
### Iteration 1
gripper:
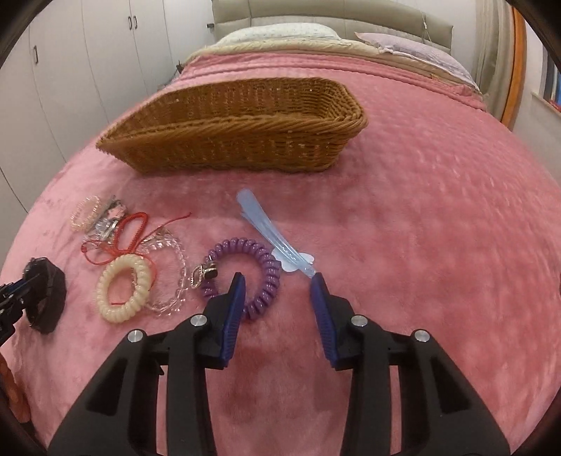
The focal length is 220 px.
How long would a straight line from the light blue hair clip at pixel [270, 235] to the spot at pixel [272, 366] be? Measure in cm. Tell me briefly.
Estimated: 8.5 cm.

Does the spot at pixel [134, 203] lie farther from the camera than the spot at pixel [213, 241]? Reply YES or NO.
YES

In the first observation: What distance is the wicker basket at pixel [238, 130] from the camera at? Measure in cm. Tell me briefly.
About 14.8 cm from the camera.


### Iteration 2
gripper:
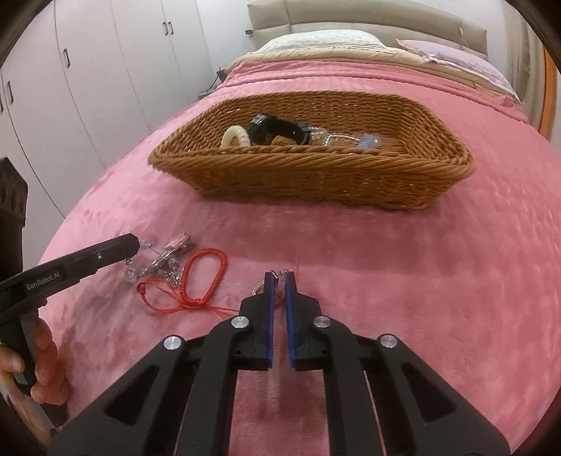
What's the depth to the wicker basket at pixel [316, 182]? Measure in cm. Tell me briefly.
Looks like 16.4 cm.

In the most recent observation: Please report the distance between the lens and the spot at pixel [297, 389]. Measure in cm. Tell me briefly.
I'd say 9.2 cm.

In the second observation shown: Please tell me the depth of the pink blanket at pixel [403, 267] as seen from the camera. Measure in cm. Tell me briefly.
It's roughly 13.0 cm from the lens.

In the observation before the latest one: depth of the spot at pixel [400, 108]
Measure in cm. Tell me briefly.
Maybe 35.1 cm.

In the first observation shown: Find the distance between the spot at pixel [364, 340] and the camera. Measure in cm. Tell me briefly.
Looks like 6.1 cm.

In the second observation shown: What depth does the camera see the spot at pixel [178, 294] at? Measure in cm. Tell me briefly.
The spot at pixel [178, 294] sits about 14.2 cm away.

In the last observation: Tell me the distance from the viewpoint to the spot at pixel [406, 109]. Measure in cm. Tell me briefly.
The spot at pixel [406, 109] sits about 21.1 cm away.

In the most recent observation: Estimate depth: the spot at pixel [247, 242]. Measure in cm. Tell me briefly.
Approximately 16.7 cm.

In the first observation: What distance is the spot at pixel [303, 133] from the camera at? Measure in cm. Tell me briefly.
Maybe 15.0 cm.

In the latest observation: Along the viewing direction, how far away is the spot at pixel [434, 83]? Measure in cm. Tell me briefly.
The depth is 58.3 cm.

